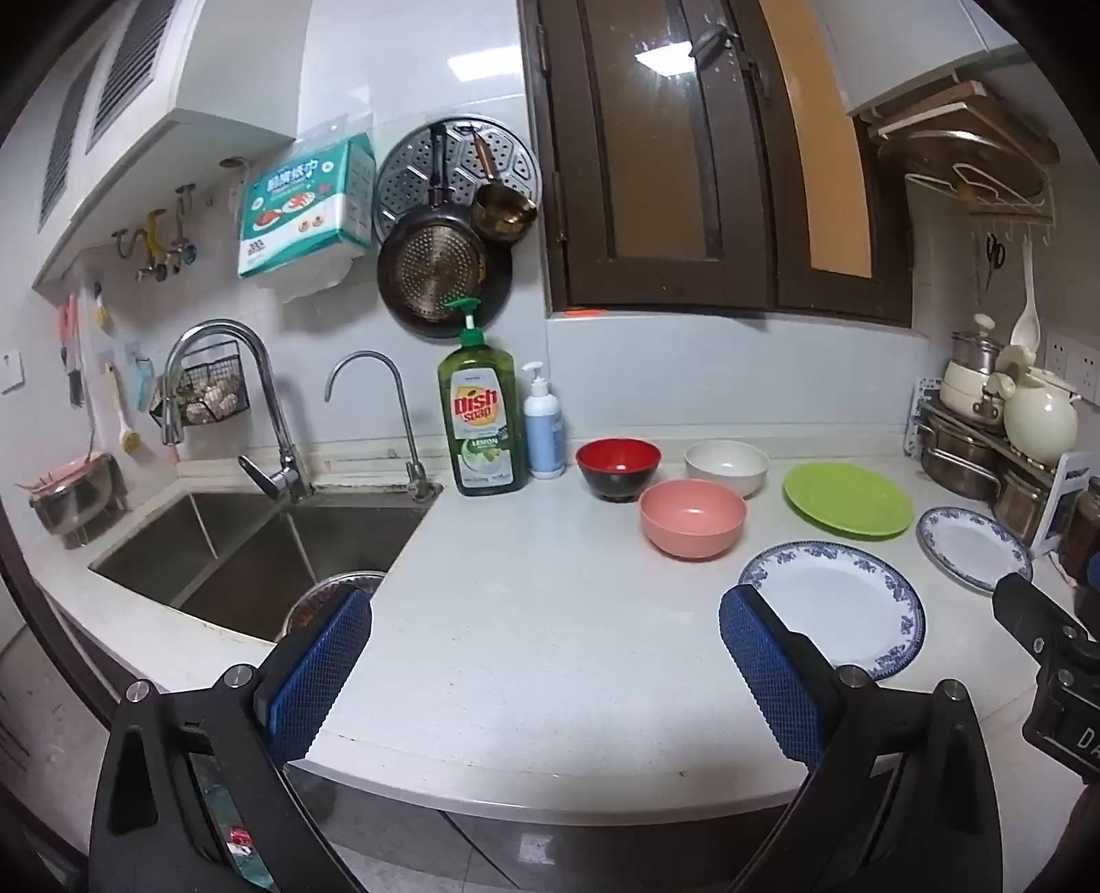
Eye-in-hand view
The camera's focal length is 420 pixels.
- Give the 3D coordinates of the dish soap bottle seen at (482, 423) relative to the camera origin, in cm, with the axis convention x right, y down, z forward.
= (-9.0, -6.1, 60.0)
